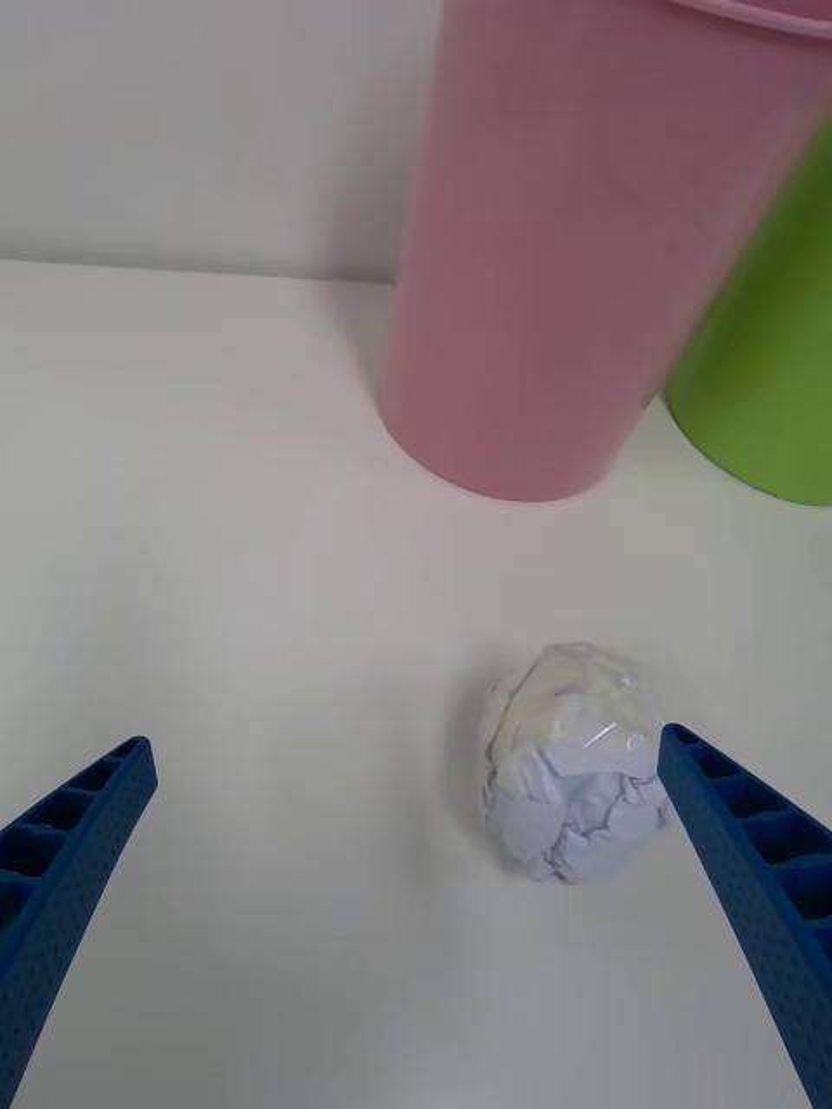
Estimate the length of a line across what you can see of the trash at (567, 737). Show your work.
Physical size ≈ 7.8 cm
Edges: (561, 645), (578, 881)
Size in pixels = √((578 - 561)² + (881 - 645)²) = 237 px
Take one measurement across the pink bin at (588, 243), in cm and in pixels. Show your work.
Physical size ≈ 14.2 cm
Edges: (411, 206), (734, 261)
Size in pixels = √((734 - 411)² + (261 - 206)²) = 328 px
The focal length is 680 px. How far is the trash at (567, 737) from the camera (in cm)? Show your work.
Distance = focal length × physical size / size in pixels = 680 × 7.8 / 237 = 22.4 cm
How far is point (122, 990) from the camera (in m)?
0.21
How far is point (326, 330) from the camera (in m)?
0.44
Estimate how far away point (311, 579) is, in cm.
31.7
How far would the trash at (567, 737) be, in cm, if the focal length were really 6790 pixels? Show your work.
Distance = focal length × physical size / size in pixels = 6790 × 7.8 / 237 = 223.5 cm
